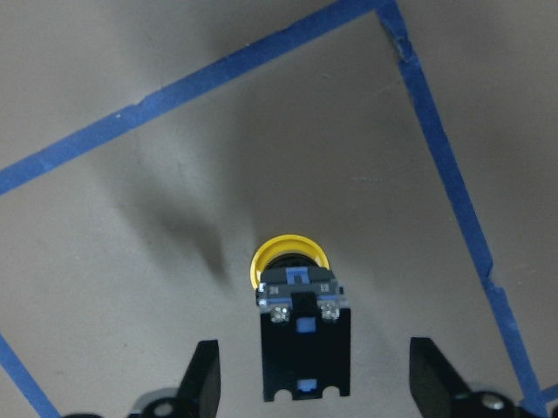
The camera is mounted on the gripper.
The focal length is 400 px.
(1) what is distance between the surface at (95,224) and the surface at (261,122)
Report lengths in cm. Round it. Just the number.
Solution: 9
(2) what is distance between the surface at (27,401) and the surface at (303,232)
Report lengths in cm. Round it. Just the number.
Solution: 17
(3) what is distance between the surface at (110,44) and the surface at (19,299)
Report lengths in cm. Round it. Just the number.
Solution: 13
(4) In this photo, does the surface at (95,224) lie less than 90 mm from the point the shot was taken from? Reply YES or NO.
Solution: NO
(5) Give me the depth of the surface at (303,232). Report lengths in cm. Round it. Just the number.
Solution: 20
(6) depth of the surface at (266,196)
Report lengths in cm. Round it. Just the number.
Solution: 19
